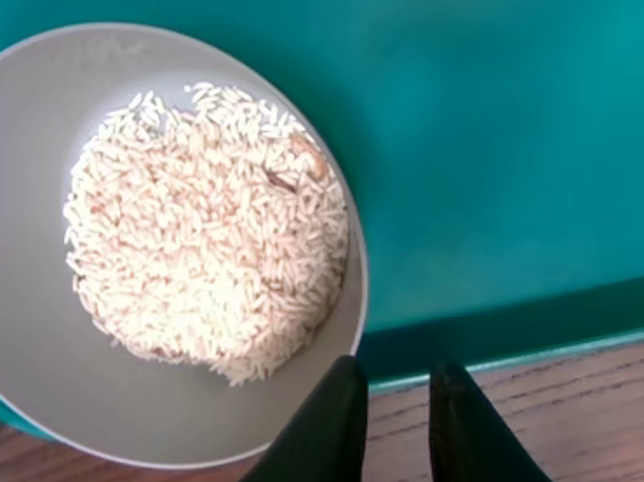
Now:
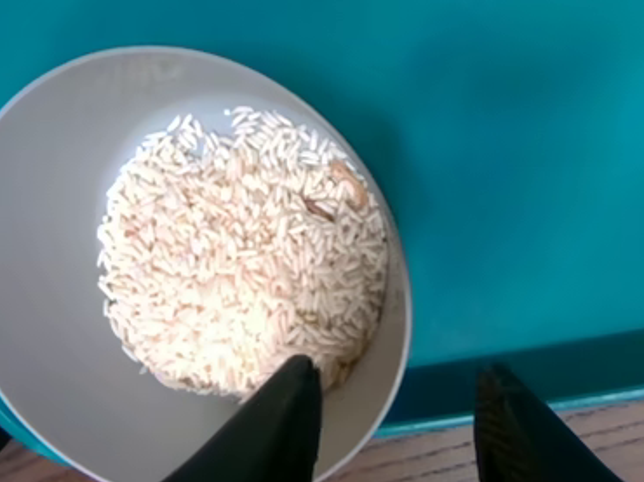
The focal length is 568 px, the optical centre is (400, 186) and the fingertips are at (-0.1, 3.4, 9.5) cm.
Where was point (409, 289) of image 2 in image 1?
[365, 256]
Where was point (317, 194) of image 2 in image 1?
[279, 166]
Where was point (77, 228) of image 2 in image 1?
[42, 208]
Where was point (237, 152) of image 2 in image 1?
[199, 127]
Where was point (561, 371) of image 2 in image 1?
[517, 328]
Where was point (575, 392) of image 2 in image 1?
[530, 347]
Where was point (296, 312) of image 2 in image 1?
[262, 280]
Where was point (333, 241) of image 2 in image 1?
[295, 210]
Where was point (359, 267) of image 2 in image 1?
[321, 235]
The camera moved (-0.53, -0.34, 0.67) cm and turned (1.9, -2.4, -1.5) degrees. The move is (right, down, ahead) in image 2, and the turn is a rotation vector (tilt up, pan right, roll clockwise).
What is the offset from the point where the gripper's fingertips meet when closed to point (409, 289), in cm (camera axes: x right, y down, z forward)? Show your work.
In image 1: (365, 256)
Lens distortion: small
Corrected for the turn = (365, 256) rotated by (-1.9, 2.4, 1.5) degrees = (387, 274)
Disparity in x = 387 - 409 = -22 px
Pixels from centre = 387 - 400 = -13 px
Depth = (focal length × move right - pixels from centre × move ahead) / disparity = (568 × (-0.53) - (-13) × 0.67) / (-22) = (-301.04 - (-8.71)) / (-22) = -292.33 / (-22) = 13.3 cm
Right of the camera = (x - centre x) × depth / focal length = (409 - 400) × 13.3 / 568 = 0.2 cm
Down from the camera = (y - centre y) × depth / focal length = (289 - 186) × 13.3 / 568 = 2.4 cm
Offset = (right, down, depth) - fingertips = (0.2, 2.4, 13.3) - (-0.1, 3.4, 9.5) = (0.3, -1.0, 3.8) cm
Would closing now pinch that exact spot? no
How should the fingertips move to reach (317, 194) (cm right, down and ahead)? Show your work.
In image 1: (279, 166)
Lens distortion: small, but the parallax is too slight for a reliable depth
Depth by eye ≈ 16.8 cm
Right of the camera = (x - centre x) × depth / focal length = (317 - 400) × 16.8 / 568 = -2.5 cm
Down from the camera = (y - centre y) × depth / focal length = (194 - 186) × 16.8 / 568 = 0.2 cm
Offset = (right, down, depth) - fingertips = (-2.5, 0.2, 16.8) - (-0.1, 3.4, 9.5) = (-2.4, -3.2, 7.3) cm
Would closing now pinch that exact spot? no
